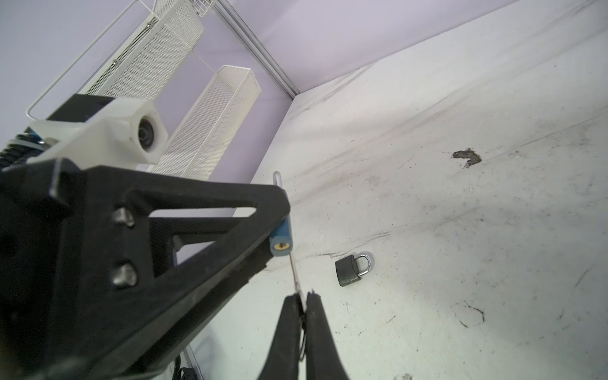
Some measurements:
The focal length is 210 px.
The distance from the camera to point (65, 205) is 7.0 cm.
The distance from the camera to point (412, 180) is 30.0 cm.
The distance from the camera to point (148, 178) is 8.8 cm.
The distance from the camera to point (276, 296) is 35.9 cm.
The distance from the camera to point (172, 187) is 9.0 cm.
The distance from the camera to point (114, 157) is 12.4 cm.
